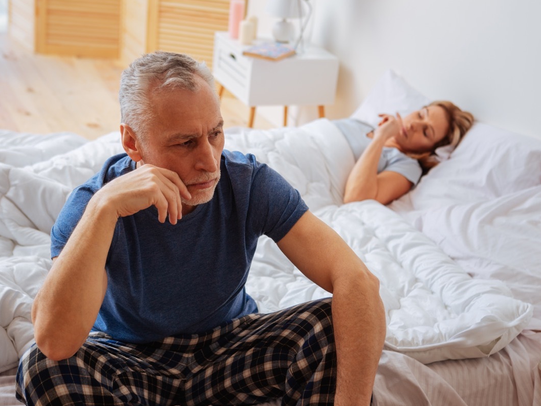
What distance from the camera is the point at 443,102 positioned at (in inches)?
93.8

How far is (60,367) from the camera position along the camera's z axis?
43.4 inches

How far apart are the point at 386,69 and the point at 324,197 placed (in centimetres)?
98

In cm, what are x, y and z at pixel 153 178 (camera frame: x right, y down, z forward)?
(-21, -4, 113)

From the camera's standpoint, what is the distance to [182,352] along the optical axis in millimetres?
1329

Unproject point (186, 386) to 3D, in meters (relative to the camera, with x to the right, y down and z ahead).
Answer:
(-0.17, 0.37, 1.30)

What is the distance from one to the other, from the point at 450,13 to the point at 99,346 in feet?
6.42

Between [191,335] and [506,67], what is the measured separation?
1566 millimetres

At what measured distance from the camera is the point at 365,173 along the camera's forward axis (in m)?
2.20

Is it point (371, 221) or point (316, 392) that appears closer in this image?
point (316, 392)

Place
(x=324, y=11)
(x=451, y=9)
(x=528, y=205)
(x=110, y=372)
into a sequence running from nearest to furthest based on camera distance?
(x=110, y=372), (x=528, y=205), (x=451, y=9), (x=324, y=11)

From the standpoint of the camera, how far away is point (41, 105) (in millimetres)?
3892

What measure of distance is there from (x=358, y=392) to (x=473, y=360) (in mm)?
451

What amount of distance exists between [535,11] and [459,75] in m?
0.41

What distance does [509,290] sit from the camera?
1.67 meters

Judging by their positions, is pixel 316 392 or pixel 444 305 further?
pixel 444 305

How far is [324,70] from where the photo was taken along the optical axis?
3203 mm

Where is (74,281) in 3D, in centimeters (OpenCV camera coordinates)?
(-33, 13, 109)

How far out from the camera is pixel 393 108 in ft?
8.57

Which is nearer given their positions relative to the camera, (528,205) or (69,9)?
(528,205)

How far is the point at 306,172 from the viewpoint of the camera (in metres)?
2.23

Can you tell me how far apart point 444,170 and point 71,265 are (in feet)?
4.97

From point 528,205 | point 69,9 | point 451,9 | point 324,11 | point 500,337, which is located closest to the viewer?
point 500,337
